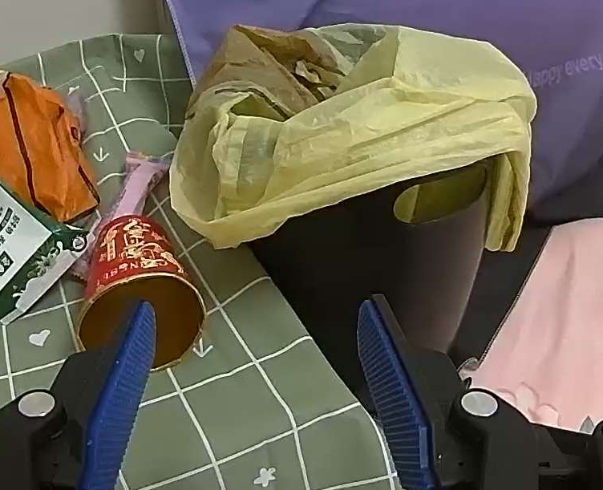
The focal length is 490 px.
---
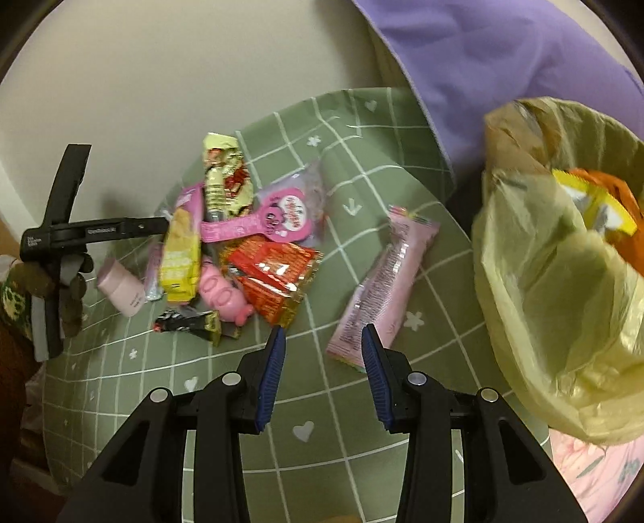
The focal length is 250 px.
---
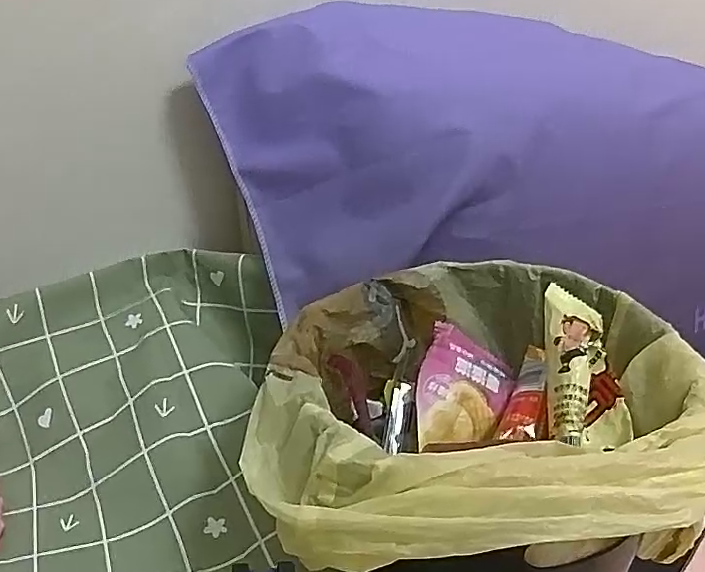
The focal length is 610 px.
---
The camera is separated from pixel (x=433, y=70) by 46.8 cm.
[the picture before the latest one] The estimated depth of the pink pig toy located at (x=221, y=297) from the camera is 19.7 cm.
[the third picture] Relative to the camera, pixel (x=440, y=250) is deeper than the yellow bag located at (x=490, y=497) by 23.6 cm.
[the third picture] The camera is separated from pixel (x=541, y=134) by 47.2 cm.
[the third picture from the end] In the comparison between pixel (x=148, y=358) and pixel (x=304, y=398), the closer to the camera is pixel (x=148, y=358).
